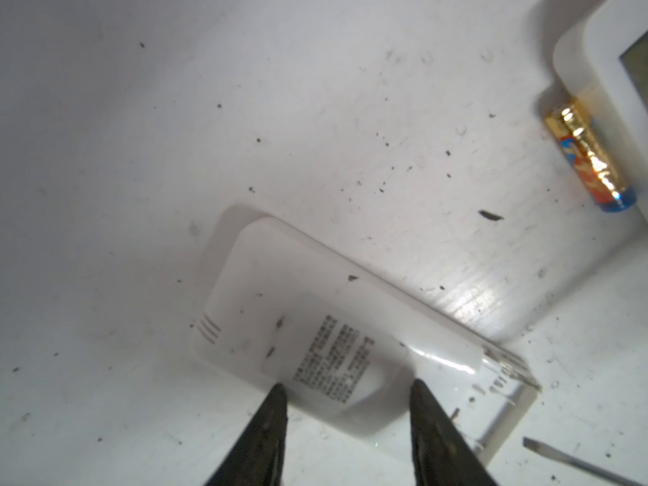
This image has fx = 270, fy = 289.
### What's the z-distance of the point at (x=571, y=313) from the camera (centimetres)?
It's about 10.3 centimetres away.

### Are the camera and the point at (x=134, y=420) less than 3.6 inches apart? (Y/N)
N.

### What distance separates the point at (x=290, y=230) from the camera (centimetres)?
9.7 centimetres.

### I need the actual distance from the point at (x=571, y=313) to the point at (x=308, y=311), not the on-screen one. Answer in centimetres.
It comes to 10.6 centimetres.

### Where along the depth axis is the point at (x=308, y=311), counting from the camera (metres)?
0.091 metres from the camera.

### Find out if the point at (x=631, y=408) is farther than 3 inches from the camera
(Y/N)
Y.

